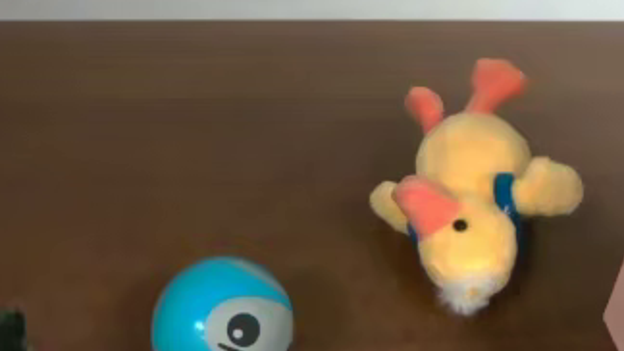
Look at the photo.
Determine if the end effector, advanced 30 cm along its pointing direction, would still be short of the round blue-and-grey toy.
nope
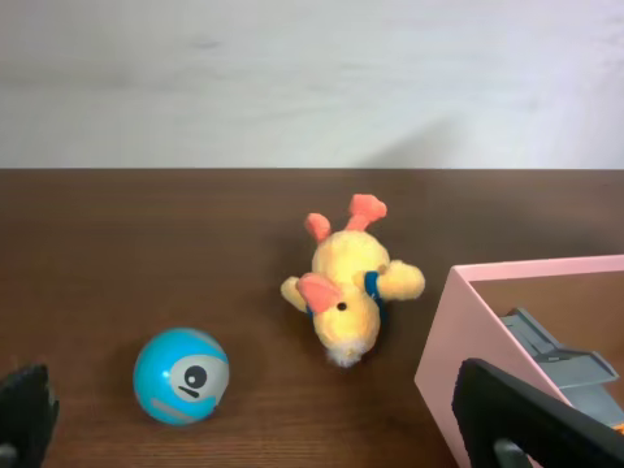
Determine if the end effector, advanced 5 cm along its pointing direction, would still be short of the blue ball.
yep
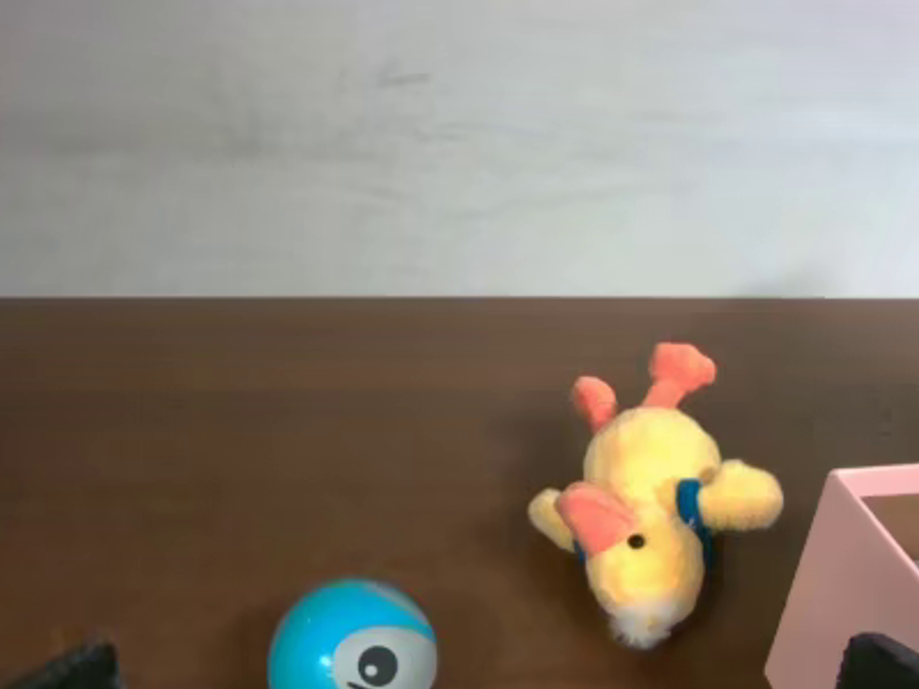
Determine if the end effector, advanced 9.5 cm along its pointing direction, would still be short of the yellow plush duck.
yep
